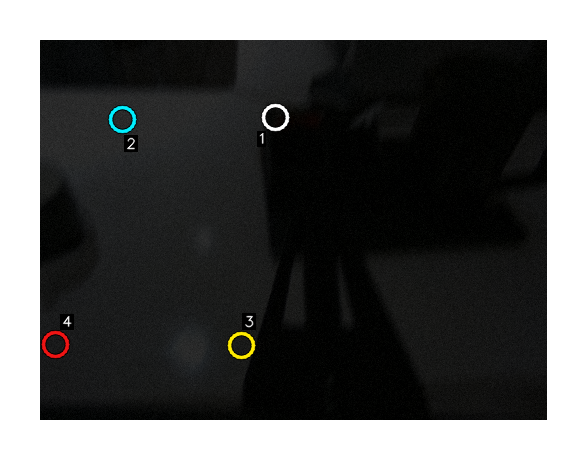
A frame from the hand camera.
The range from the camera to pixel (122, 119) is 0.60 m.
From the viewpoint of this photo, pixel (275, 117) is 0.49 m away.
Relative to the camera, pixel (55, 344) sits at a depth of 0.34 m.
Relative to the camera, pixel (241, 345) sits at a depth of 0.36 m.
